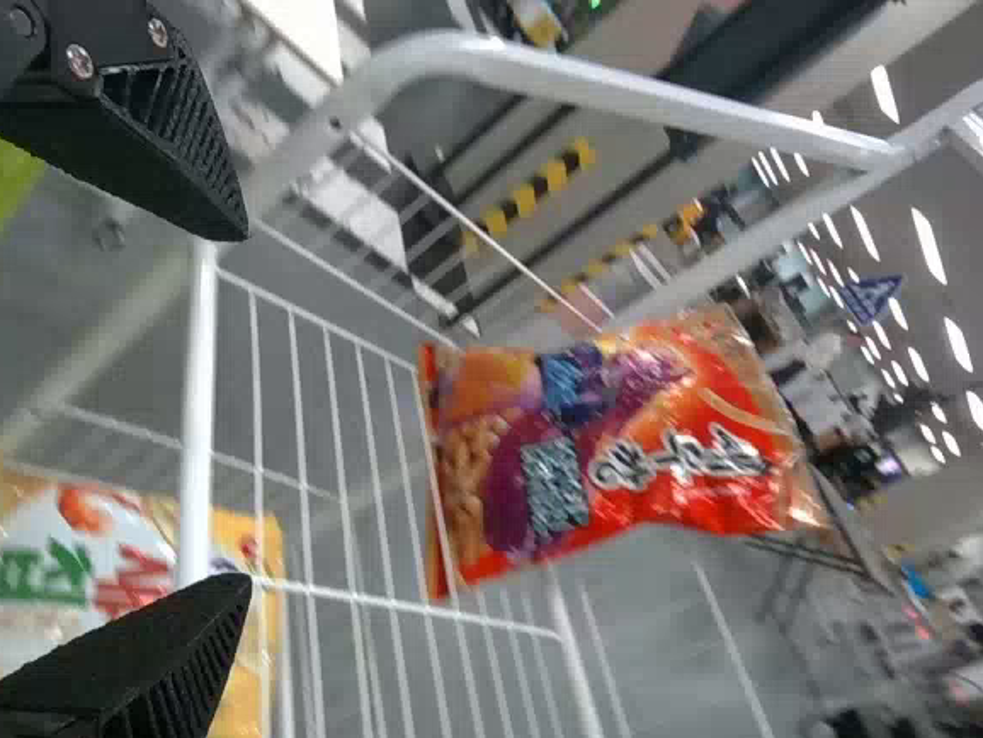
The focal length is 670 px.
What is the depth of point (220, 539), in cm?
51.5
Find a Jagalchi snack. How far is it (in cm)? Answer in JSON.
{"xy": [660, 420], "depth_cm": 36.6}
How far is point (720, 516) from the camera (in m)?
0.349
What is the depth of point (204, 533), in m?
0.252
